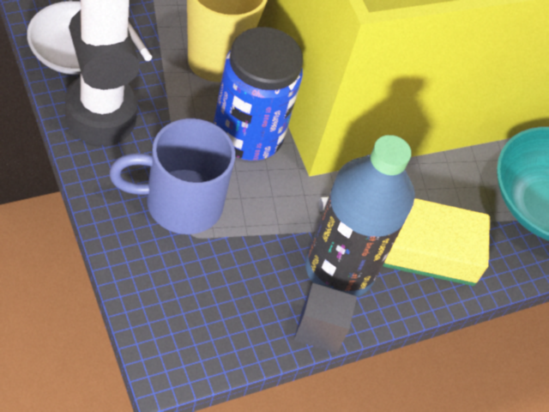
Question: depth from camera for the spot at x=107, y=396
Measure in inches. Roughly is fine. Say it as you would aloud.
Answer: Seventy inches.

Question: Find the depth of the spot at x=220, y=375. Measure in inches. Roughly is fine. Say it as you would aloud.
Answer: Thirty-five inches.

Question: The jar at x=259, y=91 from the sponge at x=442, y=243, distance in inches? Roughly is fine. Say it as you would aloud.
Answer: Nine inches.

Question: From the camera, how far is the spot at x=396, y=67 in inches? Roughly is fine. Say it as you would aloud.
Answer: Thirty-six inches.

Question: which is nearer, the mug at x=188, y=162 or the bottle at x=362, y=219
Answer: The bottle.

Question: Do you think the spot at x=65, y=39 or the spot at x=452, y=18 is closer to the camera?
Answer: The spot at x=452, y=18.

